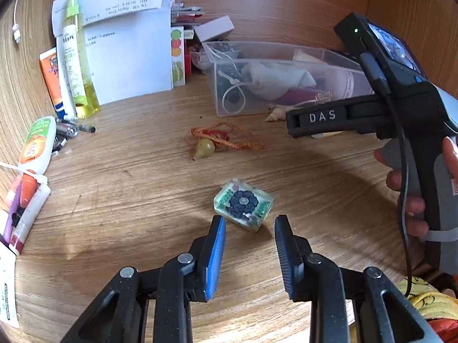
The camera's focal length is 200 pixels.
1. In terms of the image's left and right, which way does the bottle at 87,102 go to reach the dark flower at 243,202?
Right.
2. Toward the bottle at 87,102, does the dark flower at 243,202 need to move up or down in the image?
Up.
3. How does the dark flower at 243,202 compare with the bottle at 87,102 in distance from the camera? Answer farther or closer.
Closer.
4. Do you think the dark flower at 243,202 is narrow enough for the gripper fingers if they open to 40 mm? Return a boolean.
True
